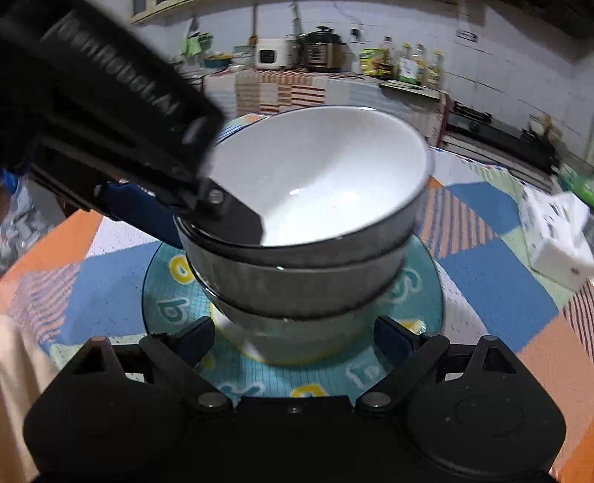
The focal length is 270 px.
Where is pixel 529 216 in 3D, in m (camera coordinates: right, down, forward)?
(0.304, -0.053, 0.257)

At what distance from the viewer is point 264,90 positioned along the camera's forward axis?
1.285 m

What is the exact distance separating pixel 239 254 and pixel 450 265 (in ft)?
0.823

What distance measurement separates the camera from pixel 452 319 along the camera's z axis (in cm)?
21.3

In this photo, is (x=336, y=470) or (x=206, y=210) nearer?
(x=336, y=470)

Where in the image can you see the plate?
(416, 297)

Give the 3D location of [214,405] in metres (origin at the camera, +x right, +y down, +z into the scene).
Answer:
(-0.018, 0.033, 0.054)

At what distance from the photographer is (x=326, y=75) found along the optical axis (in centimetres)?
116.6

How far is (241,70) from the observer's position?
53.97 inches

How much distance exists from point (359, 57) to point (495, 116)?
856 millimetres

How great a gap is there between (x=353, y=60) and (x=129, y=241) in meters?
1.631

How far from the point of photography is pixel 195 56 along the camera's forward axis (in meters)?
1.682

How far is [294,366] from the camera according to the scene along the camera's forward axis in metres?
0.155

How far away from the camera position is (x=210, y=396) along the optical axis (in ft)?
0.188

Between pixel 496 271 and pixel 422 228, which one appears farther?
pixel 422 228

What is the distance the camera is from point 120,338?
201mm

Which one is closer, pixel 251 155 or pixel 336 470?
pixel 336 470

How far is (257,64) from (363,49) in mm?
633

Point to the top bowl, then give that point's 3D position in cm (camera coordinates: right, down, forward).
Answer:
[319,175], at (1.5, -4.7, 15.2)
